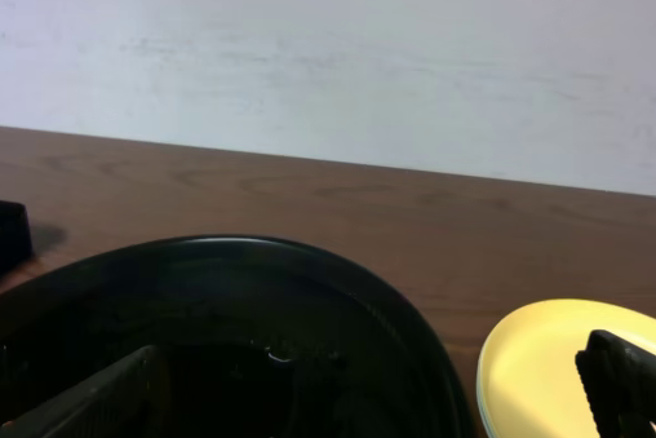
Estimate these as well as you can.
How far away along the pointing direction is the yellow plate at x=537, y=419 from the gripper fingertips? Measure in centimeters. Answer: 11.8cm
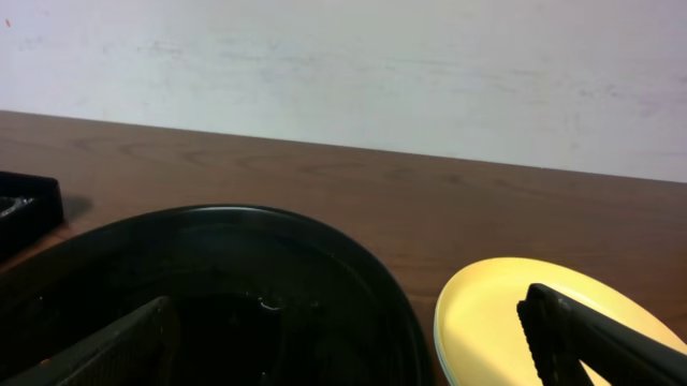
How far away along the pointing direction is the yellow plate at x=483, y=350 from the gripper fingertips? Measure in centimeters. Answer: 12.5cm
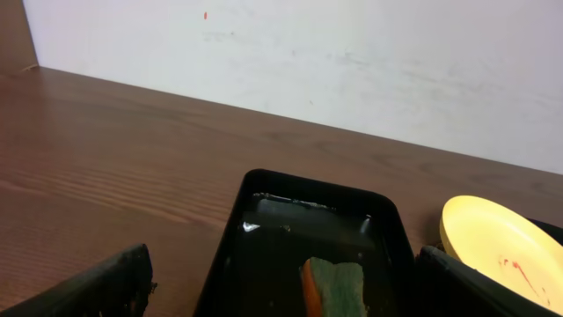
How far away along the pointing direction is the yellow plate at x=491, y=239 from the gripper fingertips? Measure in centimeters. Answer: 20.5cm
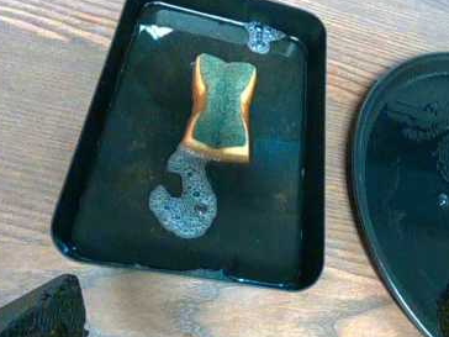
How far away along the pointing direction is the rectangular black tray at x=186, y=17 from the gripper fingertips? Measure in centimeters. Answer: 34.4cm
